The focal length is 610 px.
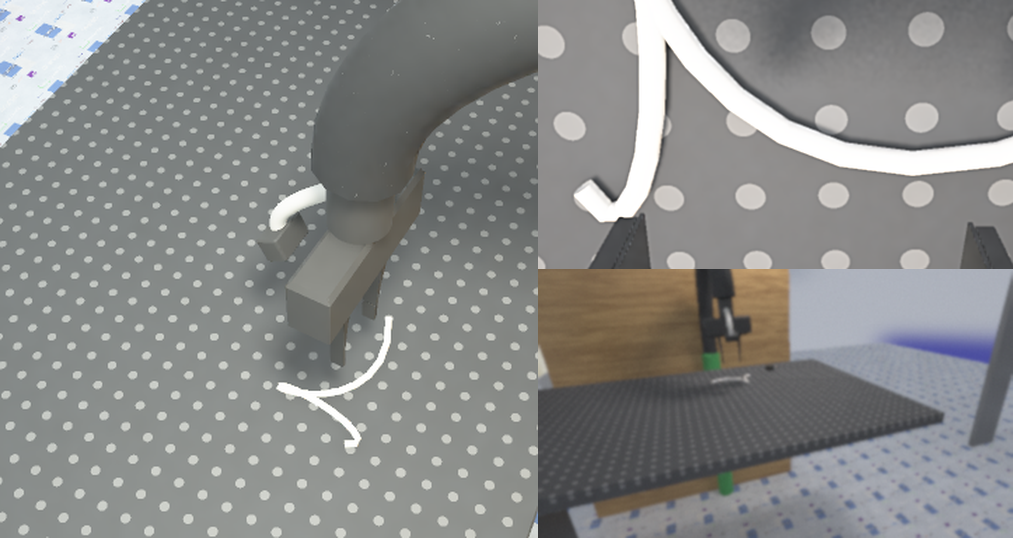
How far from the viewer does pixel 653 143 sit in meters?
0.169

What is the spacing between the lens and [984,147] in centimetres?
16.3

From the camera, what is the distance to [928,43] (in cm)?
15.5

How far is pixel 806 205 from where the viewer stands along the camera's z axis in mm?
181

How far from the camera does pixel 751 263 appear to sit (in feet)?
0.632

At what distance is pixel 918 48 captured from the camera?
15.6cm

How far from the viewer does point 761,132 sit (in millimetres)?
171
